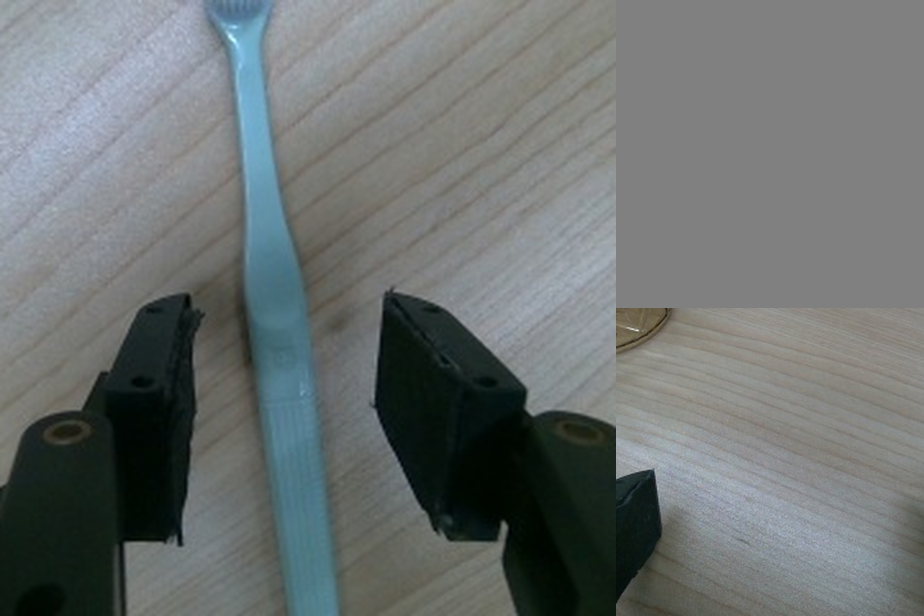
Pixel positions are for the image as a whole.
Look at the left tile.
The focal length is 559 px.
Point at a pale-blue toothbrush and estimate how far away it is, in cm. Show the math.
Pixel: (276, 319)
Edge pixels: (247, 311), (306, 303)
Apparent size = sqrt((306 - 247)**2 + (311 - 303)**2) = 60 px
Actual size ~ 1.3 cm
Distance from the camera = focal length * actual size / apparent size = 559 * 1.3 / 60 = 12.1 cm
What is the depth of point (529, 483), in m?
0.07
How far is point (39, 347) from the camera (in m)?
0.12
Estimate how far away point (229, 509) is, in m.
0.14
